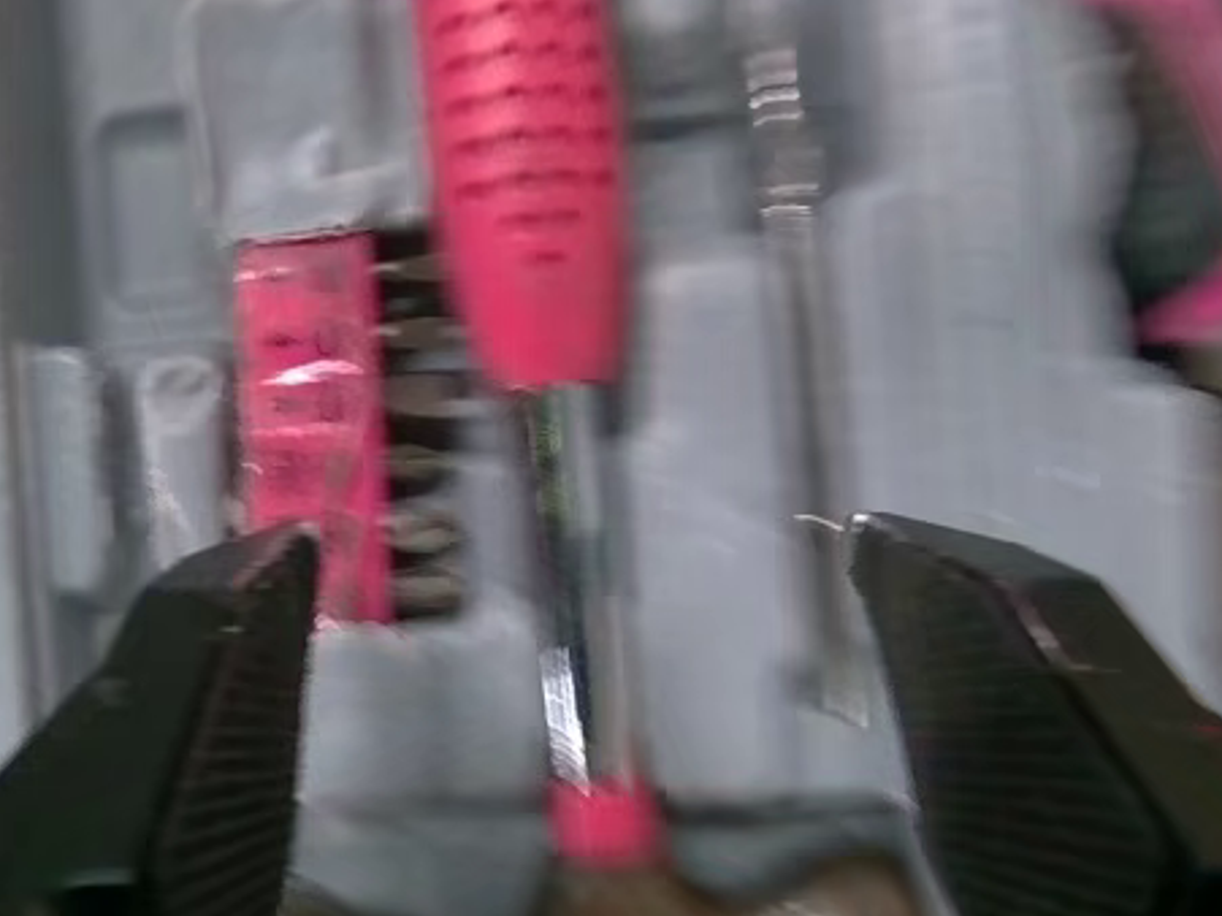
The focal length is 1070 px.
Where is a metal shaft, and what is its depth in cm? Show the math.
Position in the image: (586, 668)
Opposite edges: (556, 389), (597, 780)
Size in pixels = √((597 - 556)² + (780 - 389)²) = 393 px
Real size ≈ 4.6 cm
Distance = focal length · real size / size in pixels = 1070 · 4.6 / 393 = 12.5 cm
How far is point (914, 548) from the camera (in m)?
0.09
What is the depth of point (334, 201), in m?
0.13
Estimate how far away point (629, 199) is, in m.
0.13
